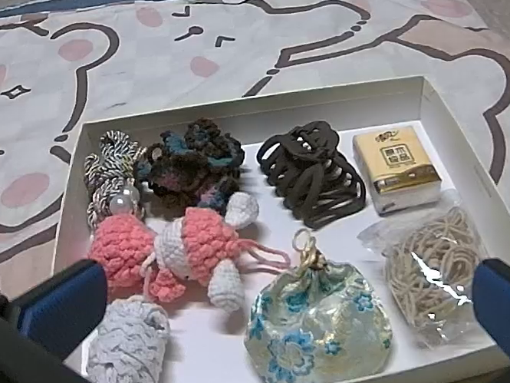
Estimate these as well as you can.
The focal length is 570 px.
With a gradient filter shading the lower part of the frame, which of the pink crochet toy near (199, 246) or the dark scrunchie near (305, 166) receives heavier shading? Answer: the pink crochet toy
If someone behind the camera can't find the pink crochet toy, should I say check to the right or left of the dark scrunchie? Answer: left
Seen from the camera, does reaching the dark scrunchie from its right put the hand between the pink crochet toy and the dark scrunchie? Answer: no
